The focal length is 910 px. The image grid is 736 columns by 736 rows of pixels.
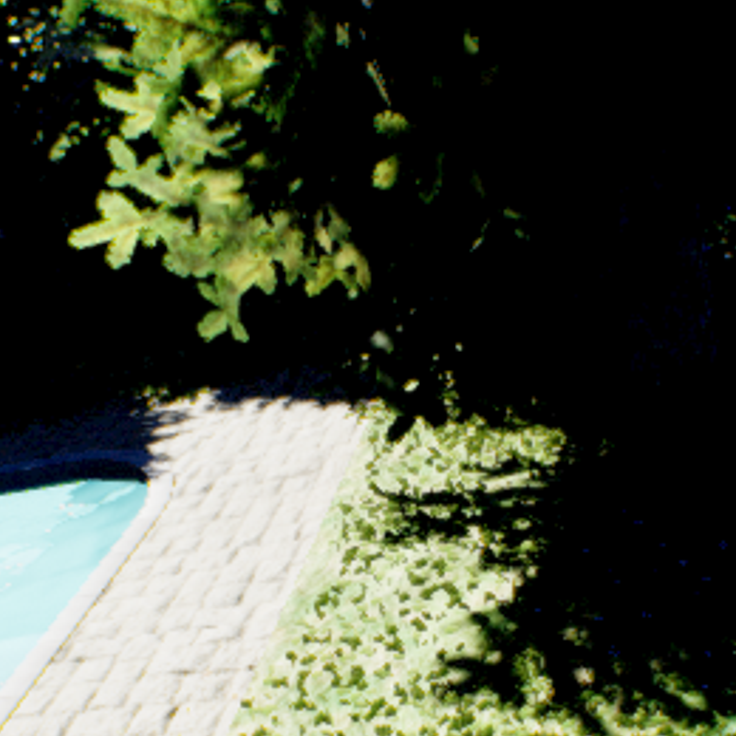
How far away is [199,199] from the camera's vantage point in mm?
8623

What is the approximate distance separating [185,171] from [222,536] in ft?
13.2

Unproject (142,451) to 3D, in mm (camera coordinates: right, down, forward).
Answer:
(-3318, 1346, 13557)

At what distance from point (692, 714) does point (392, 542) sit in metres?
3.87

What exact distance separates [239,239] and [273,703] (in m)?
4.40

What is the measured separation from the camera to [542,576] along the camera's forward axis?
25.6 ft

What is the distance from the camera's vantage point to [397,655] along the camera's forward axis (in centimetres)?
722

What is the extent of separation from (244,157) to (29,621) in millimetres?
8998

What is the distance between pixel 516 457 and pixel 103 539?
24.9 feet

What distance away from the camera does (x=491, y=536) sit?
861 cm

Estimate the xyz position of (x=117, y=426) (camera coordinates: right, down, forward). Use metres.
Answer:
(-4.10, 1.09, 15.15)

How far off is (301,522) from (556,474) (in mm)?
2878

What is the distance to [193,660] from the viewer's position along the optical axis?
26.3 feet

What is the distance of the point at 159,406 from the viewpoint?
1555cm

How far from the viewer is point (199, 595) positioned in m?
9.14

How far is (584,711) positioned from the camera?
6.09 meters

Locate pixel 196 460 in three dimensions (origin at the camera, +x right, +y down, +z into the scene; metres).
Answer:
(-2.39, 1.39, 12.77)

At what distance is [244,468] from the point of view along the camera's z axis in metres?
12.0
